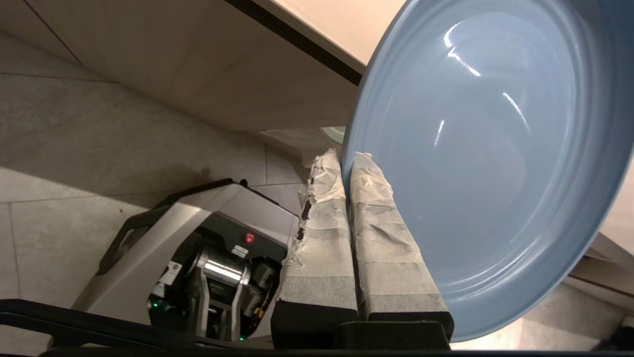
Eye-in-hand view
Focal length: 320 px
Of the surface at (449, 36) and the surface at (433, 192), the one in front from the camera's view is the surface at (449, 36).
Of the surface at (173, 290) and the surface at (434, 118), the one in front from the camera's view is the surface at (434, 118).
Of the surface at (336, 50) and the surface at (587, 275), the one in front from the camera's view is the surface at (336, 50).
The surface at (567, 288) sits 2366 millimetres from the camera.
